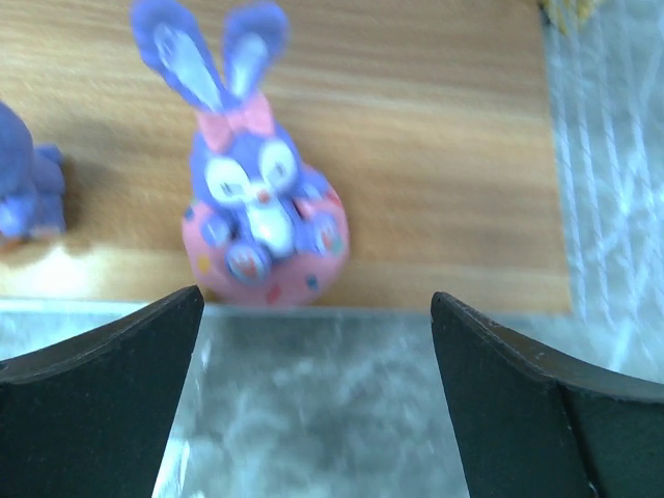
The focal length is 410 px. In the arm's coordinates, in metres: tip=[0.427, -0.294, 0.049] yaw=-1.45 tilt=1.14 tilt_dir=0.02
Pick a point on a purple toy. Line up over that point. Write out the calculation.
Purple toy: at (31, 173)
Going straight down, the gripper lands at: (313, 300)
Error right in the image ~ -0.096 m
Error up in the image ~ 0.037 m
Image right, in the arm's axes = (cos(yaw), sin(yaw)) = (cos(-1.45), sin(-1.45)) = (0.121, -0.993)
Image up, in the arm's axes = (-sin(yaw), cos(yaw)) = (0.993, 0.121)
Move = error right * image right + error up * image up = -0.096 * (0.121, -0.993) + 0.037 * (0.993, 0.121) = (0.025, 0.100) m
New position = tip + move = (0.427, -0.294) + (0.025, 0.100) = (0.452, -0.194) m
Distance to move = sqrt(0.025**2 + 0.100**2) = 0.103 m
Lined up before the move (within 0.02 m)? 0.103 >= 0.02, so no
